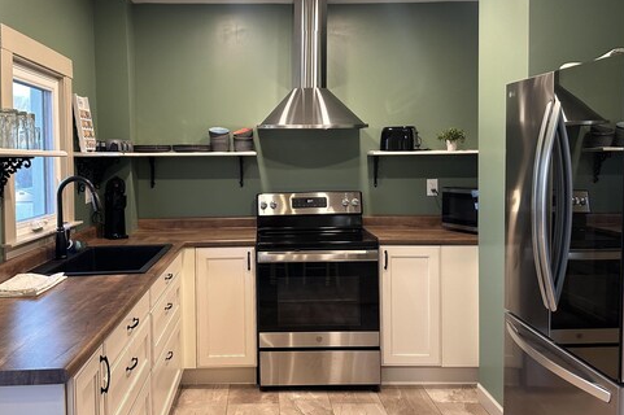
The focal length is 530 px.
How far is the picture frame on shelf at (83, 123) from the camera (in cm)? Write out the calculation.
Endpoints: (77, 94), (87, 152)
Actual size ≈ 34.5 cm
Apparent size = √((87 − 77)² + (152 − 94)²) = 59 px
Distance = focal length × actual size / apparent size = 530 × 34.5 / 59 = 309.9 cm
